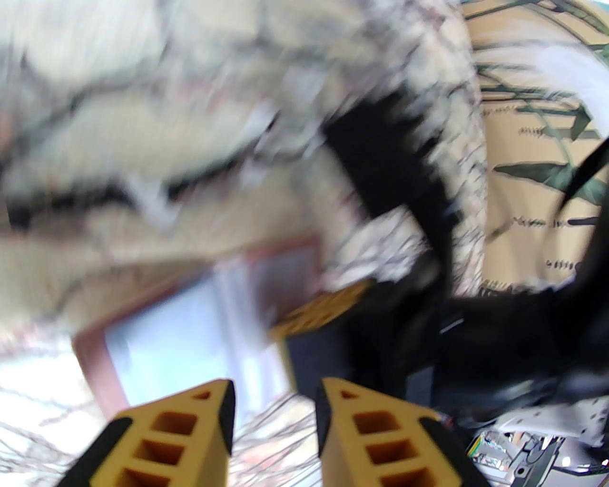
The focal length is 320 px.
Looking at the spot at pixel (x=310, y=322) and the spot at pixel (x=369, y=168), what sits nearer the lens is the spot at pixel (x=369, y=168).
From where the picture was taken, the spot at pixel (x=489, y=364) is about 9.3 cm away.
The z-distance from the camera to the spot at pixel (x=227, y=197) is 15.9 cm.
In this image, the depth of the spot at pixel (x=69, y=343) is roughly 11.2 cm.
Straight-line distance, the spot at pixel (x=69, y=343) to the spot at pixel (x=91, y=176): 7.5 cm.
